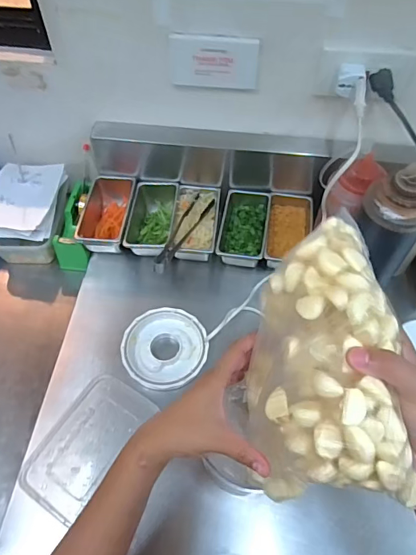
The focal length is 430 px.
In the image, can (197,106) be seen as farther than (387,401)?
Yes

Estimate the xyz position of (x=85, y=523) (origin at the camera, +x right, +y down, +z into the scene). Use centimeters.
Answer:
(-10.4, 20.8, 36.5)

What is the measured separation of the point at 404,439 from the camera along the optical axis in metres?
0.279

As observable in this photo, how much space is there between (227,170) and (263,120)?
0.114 meters

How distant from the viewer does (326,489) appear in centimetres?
55.4

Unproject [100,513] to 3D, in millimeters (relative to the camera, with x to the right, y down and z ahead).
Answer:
(-91, 199, 365)

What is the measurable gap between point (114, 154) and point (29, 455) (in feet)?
1.582

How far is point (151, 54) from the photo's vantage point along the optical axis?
0.596m

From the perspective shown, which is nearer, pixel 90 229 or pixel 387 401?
pixel 387 401

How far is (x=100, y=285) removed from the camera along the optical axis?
0.707 m

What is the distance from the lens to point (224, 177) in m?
0.746

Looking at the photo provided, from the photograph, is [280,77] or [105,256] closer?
[280,77]

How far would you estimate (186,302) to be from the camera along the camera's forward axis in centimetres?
72.7

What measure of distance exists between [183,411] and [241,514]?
26.4 centimetres

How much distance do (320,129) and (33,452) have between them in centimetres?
61.5

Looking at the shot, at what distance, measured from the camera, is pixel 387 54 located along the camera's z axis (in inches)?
22.01

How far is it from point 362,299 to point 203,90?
0.456m

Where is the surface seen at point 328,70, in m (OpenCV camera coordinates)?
(0.162, -0.278, 0.578)

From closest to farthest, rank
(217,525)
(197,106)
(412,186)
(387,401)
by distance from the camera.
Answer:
1. (387,401)
2. (412,186)
3. (217,525)
4. (197,106)

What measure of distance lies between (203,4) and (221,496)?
2.063 ft

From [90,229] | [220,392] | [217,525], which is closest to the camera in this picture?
[220,392]

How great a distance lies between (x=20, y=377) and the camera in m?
0.645

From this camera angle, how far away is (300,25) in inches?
21.21
